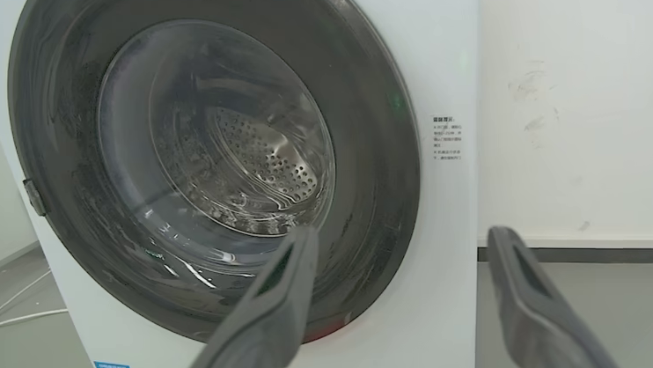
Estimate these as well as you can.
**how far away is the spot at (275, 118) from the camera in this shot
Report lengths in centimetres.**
55.1 cm

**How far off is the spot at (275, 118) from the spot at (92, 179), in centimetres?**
24.4 cm

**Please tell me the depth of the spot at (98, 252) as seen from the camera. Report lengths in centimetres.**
59.9 cm

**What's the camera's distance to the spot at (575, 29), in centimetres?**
88.1 cm

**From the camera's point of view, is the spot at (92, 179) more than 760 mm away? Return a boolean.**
false

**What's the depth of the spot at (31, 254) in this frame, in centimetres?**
146.0 cm

